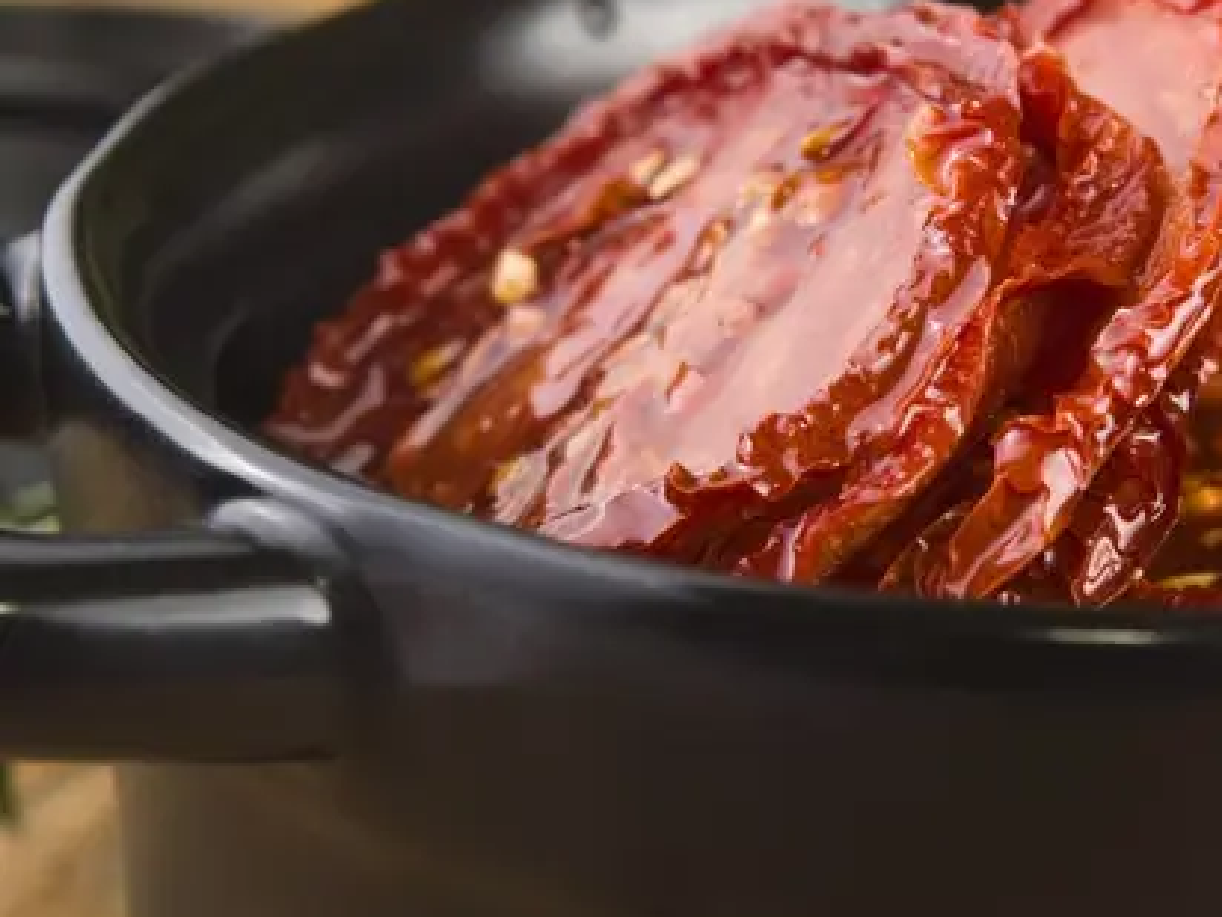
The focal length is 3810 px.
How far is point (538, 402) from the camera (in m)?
0.21
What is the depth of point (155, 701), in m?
0.18
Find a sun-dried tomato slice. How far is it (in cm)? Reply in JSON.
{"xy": [701, 292], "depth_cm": 21.0}
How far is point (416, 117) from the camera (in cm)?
24.9
